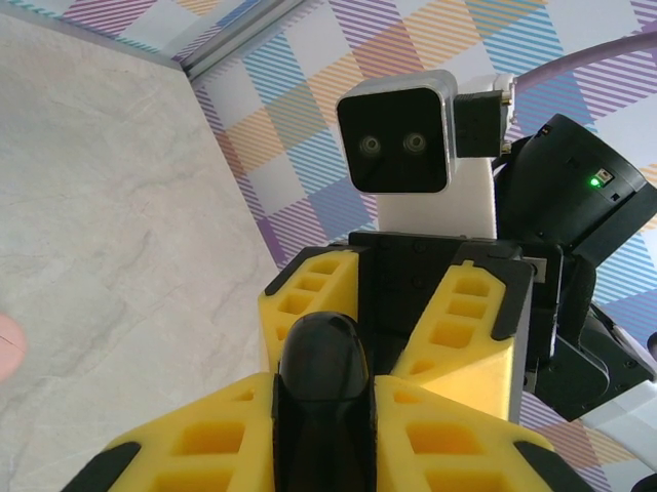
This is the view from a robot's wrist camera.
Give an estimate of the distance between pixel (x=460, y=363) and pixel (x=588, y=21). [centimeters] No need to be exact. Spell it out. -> Sixty-five centimetres.
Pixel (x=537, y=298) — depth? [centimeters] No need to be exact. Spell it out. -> Sixteen centimetres.
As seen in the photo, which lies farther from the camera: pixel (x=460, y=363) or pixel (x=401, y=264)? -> Pixel (x=401, y=264).
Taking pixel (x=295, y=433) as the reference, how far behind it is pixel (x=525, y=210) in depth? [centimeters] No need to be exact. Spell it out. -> Thirteen centimetres.
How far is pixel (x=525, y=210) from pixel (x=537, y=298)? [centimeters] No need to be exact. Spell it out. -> Six centimetres.
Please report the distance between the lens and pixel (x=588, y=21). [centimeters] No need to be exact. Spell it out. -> Fifty-five centimetres.
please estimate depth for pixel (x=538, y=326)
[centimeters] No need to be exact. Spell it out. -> Fifteen centimetres.
